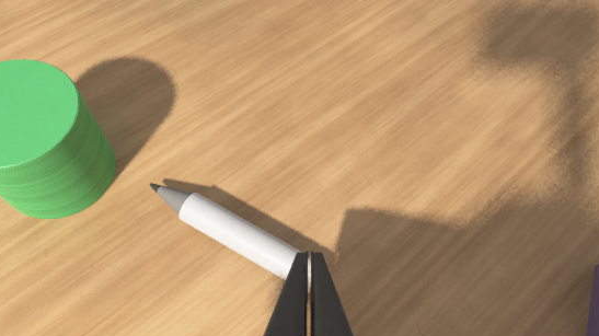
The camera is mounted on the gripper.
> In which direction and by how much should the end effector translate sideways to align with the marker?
left: 3.3 centimetres
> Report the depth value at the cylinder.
16.5 centimetres
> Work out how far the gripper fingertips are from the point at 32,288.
11.9 centimetres
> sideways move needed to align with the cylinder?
left: 10.3 centimetres
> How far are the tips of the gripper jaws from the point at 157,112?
12.5 centimetres
